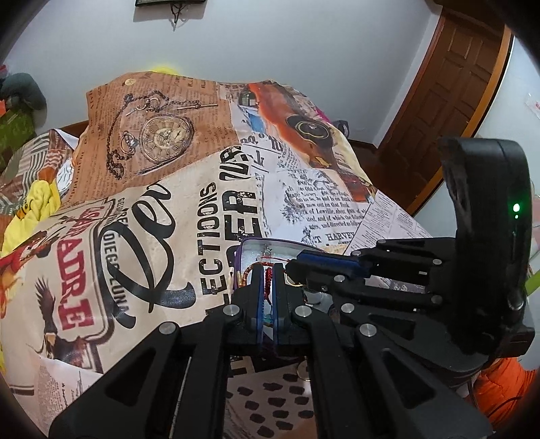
The surface at (179, 280) and the surface at (192, 340): which one is nearer to the camera? Answer: surface at (192, 340)
Is the surface at (378, 203) nearer to the camera than the surface at (191, 351), or the other way round? Answer: surface at (191, 351)
Give me the difference in range between the surface at (270, 121) and the surface at (299, 228), the first being farther. (Unit: metres) Just the number. Answer: 0.331
What's the camera depth reading for the surface at (173, 233), in metres? Just the number. Answer: 0.208
